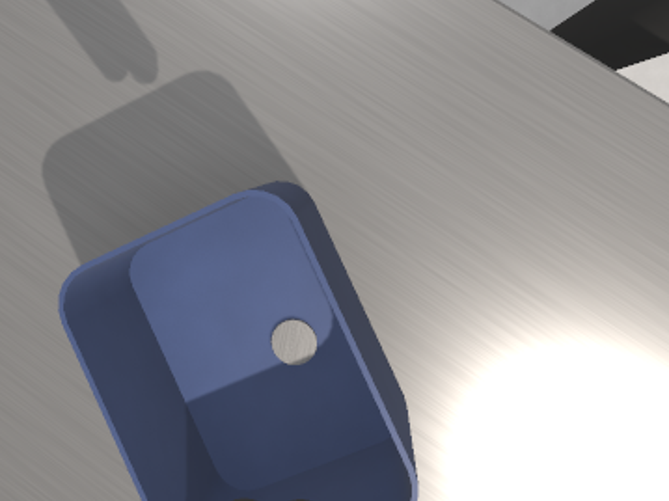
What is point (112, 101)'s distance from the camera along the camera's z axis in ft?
1.115

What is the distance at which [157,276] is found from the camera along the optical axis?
348 millimetres

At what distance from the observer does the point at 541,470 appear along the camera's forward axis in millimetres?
355

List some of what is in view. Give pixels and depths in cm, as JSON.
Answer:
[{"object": "coin", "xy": [293, 341], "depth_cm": 34.7}, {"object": "bin", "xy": [226, 382], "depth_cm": 35.4}]

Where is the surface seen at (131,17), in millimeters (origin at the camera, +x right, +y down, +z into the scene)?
(-103, -117, 333)

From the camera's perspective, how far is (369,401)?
0.352m

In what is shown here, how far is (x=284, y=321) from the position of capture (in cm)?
34.8

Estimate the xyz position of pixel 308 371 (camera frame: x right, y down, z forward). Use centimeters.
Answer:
(-1.4, 5.9, 35.1)

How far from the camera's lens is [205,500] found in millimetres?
334

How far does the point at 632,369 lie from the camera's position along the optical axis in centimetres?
34.6

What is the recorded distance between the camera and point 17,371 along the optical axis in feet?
1.190
